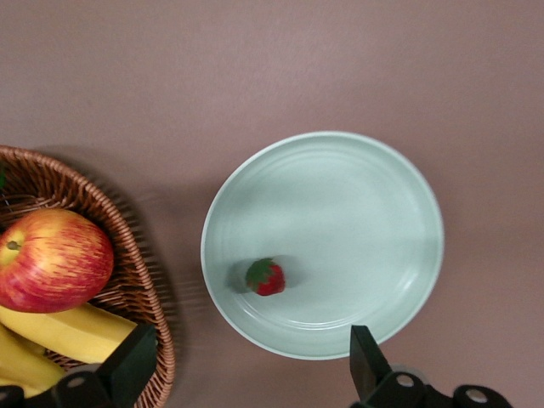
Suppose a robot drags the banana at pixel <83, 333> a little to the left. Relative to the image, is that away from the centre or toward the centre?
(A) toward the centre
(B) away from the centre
(B)
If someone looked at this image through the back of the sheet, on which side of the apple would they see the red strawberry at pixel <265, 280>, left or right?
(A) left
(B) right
(A)
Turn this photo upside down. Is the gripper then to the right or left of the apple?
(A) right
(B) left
(B)
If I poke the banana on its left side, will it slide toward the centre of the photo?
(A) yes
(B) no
(A)
